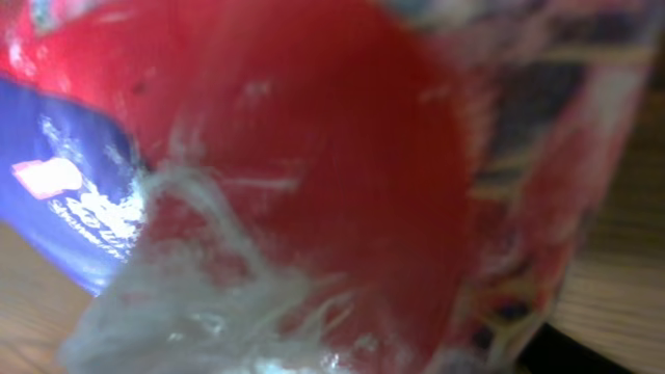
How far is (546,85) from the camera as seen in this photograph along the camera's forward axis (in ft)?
0.247

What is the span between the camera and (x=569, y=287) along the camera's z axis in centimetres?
9.7

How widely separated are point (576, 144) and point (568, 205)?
0.017 meters

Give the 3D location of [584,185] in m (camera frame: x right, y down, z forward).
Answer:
(0.064, 0.000, 0.083)

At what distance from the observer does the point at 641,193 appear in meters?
0.080

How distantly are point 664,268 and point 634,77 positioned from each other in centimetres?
5.2

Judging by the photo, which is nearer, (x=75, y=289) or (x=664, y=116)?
(x=664, y=116)

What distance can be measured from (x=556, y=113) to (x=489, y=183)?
2.2 cm

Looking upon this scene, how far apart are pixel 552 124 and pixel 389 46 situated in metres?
0.042

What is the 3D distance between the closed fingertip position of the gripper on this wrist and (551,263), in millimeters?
65

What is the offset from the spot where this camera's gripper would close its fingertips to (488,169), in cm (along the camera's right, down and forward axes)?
(4.1, -3.9, -0.9)

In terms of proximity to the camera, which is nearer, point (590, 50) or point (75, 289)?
point (590, 50)

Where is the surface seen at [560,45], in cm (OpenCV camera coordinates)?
(4.9, -3.0, 7.1)

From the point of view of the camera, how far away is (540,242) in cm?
9.3

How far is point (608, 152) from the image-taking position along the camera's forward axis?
0.079m

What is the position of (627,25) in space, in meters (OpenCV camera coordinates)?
(0.060, -0.032, 0.067)

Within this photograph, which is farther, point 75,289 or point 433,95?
point 75,289

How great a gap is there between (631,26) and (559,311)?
0.259ft

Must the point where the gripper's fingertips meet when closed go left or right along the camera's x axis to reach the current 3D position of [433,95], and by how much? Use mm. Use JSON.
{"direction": "right", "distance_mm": 25}

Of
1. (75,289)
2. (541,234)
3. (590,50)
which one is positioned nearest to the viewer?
(590,50)

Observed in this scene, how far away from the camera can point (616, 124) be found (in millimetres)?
75

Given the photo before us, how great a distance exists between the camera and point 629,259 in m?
0.088

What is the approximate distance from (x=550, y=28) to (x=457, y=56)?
0.061 ft

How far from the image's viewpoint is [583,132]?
78 mm

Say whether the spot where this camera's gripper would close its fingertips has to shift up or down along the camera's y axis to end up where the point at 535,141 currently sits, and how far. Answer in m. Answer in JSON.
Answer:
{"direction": "up", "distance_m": 0.045}

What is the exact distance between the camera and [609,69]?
71 mm

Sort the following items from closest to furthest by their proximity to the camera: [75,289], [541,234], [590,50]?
[590,50], [541,234], [75,289]
